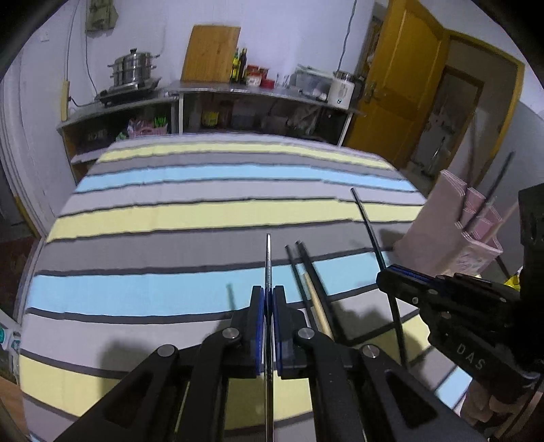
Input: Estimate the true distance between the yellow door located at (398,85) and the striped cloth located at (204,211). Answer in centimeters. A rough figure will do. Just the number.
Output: 168
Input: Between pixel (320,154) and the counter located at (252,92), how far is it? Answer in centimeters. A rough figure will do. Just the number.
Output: 72
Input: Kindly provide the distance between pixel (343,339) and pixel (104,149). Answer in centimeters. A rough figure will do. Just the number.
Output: 134
